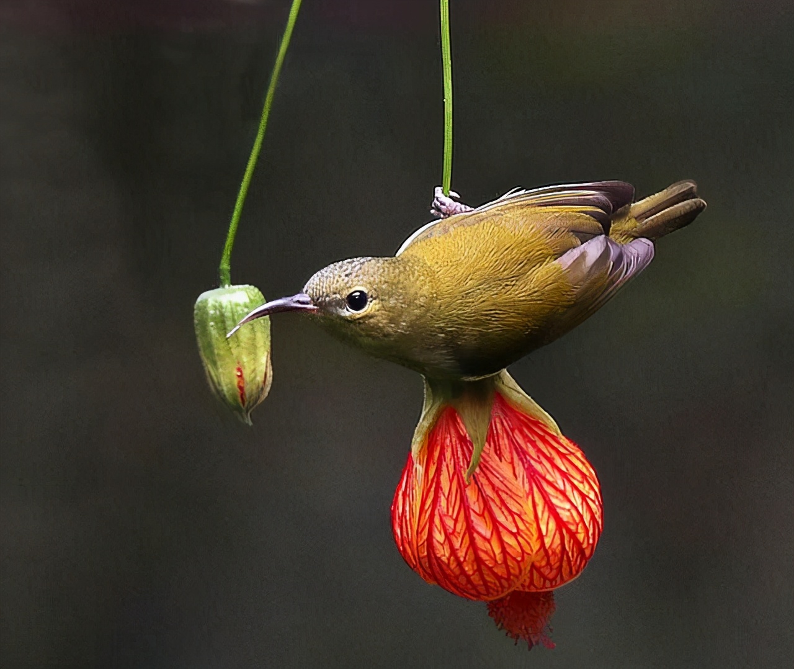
1. Grasp planning: width of the orange flower, in mm? Digits only.
42
2. How far back from the lens is the orange flower, in mm? Digits only.
307
